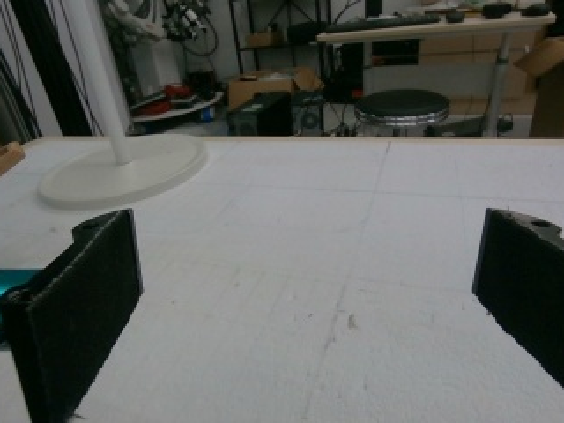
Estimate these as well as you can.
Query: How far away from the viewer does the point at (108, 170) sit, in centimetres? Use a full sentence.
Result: Along the camera's viewing axis, the point at (108, 170) is 46.2 cm out.
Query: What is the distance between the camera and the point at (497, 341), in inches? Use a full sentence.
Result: Relative to the camera, the point at (497, 341) sits at a depth of 7.8 in.
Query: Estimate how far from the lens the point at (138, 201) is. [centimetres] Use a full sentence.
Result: The point at (138, 201) lies at roughly 39.8 cm from the camera.
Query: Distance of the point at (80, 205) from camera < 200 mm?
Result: No
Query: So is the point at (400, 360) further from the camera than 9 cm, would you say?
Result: Yes
